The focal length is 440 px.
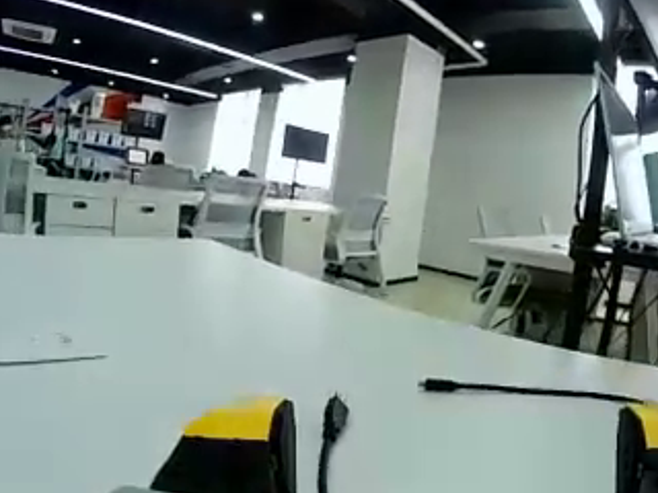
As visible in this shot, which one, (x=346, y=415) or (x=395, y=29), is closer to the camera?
(x=346, y=415)

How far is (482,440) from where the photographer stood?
0.920 feet

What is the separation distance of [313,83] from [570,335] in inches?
248.58

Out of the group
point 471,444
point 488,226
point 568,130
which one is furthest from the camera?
point 568,130

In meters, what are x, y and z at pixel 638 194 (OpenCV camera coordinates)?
(0.478, -0.074, 0.547)

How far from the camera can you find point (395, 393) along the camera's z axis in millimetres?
362

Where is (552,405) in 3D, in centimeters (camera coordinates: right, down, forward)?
(18.5, 14.7, 32.7)

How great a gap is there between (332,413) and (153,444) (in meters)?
0.13

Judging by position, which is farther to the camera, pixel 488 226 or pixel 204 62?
pixel 204 62

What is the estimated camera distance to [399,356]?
1.481ft

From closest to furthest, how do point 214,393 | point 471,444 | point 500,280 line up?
point 471,444 < point 214,393 < point 500,280

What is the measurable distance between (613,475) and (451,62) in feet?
17.47

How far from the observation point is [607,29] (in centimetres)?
55.3

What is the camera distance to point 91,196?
2.00 meters

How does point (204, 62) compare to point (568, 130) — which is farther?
point (204, 62)

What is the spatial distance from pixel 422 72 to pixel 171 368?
4.30m

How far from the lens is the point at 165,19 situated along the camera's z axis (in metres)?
4.70

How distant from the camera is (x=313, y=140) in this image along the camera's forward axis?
4.58 meters

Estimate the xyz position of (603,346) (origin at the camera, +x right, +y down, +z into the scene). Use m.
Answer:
(0.937, 0.383, 1.278)

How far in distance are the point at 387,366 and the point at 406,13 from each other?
169.77 inches

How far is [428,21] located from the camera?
3.60 metres

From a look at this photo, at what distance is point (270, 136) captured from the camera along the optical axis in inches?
249.99

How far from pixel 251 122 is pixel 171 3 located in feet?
8.02
